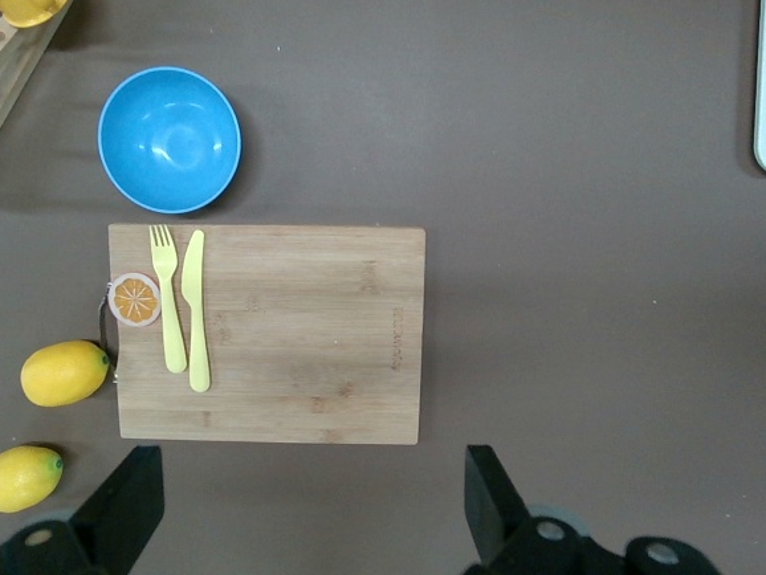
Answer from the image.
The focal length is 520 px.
Side to side, the width of the orange slice at x=135, y=296 is about 5 centimetres.
The blue bowl at x=167, y=125 is approximately 13 centimetres in width.
From the blue bowl at x=167, y=125 to the orange slice at x=135, y=296 it is 18 centimetres.
